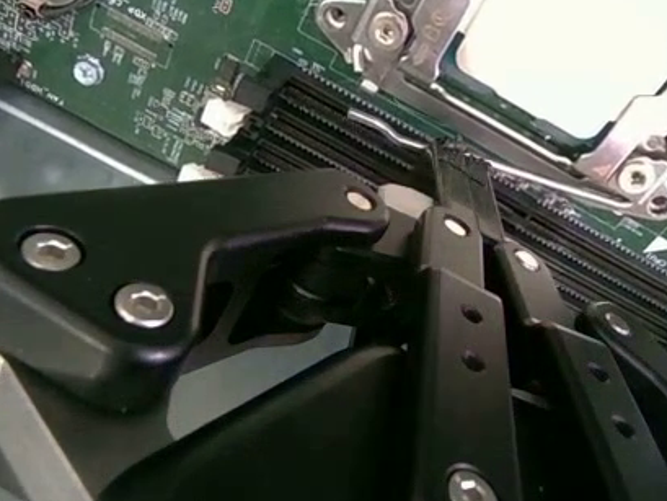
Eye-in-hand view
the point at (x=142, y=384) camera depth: 7.3 cm
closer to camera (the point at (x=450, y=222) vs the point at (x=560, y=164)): the point at (x=450, y=222)
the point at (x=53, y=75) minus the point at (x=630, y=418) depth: 9.3 cm
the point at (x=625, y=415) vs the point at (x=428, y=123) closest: the point at (x=625, y=415)
